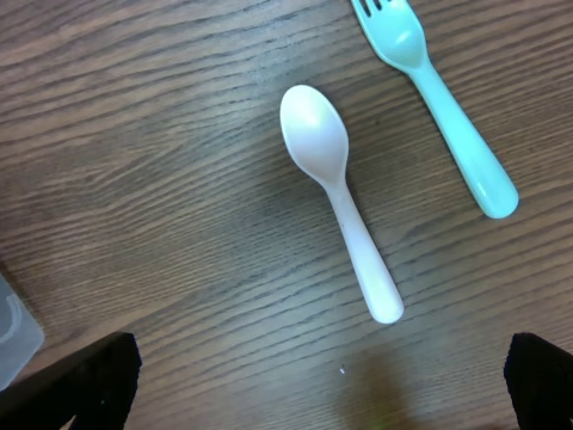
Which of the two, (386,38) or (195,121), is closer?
(386,38)

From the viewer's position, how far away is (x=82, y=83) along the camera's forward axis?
0.21 m

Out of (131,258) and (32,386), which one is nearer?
(32,386)

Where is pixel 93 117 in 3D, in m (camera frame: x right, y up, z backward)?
(-0.105, 0.053, -0.219)

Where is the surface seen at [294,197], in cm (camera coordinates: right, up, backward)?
(0.5, 1.0, -23.0)

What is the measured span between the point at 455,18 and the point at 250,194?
0.475ft

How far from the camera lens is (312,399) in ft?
0.93

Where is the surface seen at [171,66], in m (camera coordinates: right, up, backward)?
(-0.060, 0.078, -0.207)

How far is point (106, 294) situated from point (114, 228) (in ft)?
0.16

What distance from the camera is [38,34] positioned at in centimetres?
20.6

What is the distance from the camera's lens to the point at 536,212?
0.23 metres

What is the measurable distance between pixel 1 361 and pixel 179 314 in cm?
13.1

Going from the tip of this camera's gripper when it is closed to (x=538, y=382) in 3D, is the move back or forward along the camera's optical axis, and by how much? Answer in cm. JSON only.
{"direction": "back", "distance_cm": 1.8}

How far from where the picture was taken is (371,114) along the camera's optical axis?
21.0cm

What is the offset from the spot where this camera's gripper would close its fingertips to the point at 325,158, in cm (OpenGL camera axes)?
(1.4, 6.5, -11.2)

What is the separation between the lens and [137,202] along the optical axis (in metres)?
0.24

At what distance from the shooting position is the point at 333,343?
10.44 inches

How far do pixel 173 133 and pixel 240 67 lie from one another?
2.05 inches

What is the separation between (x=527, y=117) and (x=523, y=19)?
2.00 inches

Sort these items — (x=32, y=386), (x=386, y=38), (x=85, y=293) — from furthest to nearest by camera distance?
(x=85, y=293), (x=386, y=38), (x=32, y=386)

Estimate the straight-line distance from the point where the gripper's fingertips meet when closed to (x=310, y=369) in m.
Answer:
0.20

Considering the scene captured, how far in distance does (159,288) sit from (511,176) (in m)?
0.23

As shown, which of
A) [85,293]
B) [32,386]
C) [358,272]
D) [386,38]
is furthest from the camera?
[85,293]

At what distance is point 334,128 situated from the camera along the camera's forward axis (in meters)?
0.20

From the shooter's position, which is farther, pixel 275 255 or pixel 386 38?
pixel 275 255

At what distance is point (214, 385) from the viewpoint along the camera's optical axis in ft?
0.93

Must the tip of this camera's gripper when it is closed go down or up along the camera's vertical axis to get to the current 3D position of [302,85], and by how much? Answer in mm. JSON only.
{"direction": "up", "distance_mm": 104}
